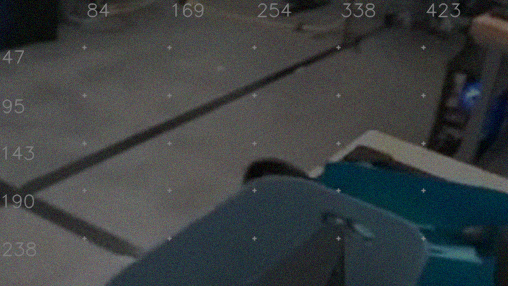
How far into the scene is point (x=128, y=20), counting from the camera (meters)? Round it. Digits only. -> 3.9
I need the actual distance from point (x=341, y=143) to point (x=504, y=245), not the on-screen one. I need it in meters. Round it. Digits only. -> 2.8
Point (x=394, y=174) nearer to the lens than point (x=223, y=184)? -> Yes.
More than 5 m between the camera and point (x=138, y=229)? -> No.
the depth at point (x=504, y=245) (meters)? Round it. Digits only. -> 0.1
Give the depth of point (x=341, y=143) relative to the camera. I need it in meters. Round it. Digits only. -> 2.9
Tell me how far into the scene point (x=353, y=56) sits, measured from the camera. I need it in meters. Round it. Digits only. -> 3.9
